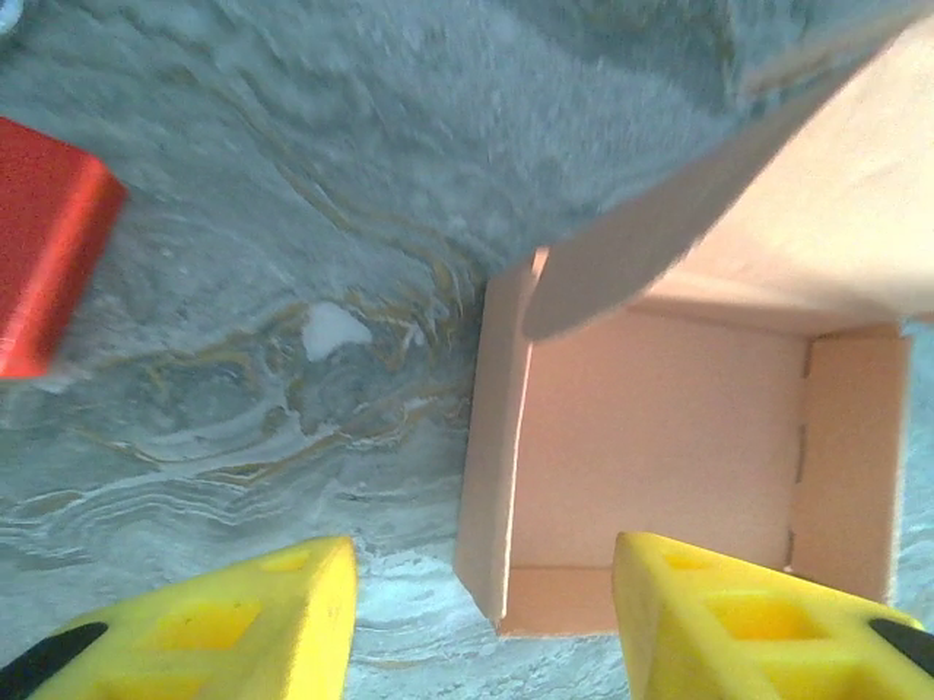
Should the end effector go left or right so it's aligned with the box at pixel (708, 400)?

Right

How far does the red block sit from the gripper fingertips, in mm? A rough figure will do.

134 millimetres

Please estimate how far the box at pixel (708, 400) lies ahead of the gripper tips along its pointing axis. Measure in mm. A rough figure will do.

128 millimetres

